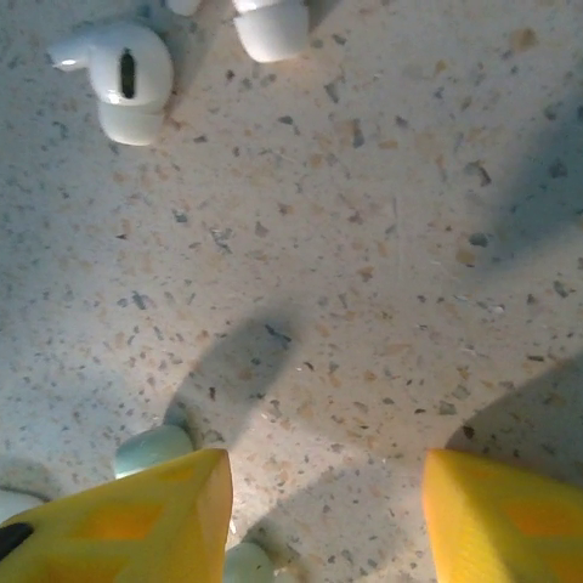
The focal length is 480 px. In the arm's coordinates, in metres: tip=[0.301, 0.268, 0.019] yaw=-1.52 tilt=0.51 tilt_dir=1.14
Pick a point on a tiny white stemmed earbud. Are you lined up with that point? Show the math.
Tiny white stemmed earbud: pixel (126, 57)
Going straight down, the gripper lands at: (346, 450)
Gap right in the image ≈ -0.036 m
Gap up in the image ≈ 0.078 m
Image right, in the arm's axes = (cos(yaw), sin(yaw)) = (cos(-1.52), sin(-1.52)) = (0.051, -0.999)
Image up, in the arm's axes = (-sin(yaw), cos(yaw)) = (0.999, 0.051)
Move = gap right × image right + gap up × image up = -0.036 × (0.051, -0.999) + 0.078 × (0.999, 0.051) = (0.076, 0.040) m
New position = tip + move = (0.301, 0.268) + (0.076, 0.040) = (0.377, 0.308) m
Length of the move = √(0.076² + 0.040²) = 0.086 m
Lined up (within 0.02 m)? 0.086 ≥ 0.02, so no
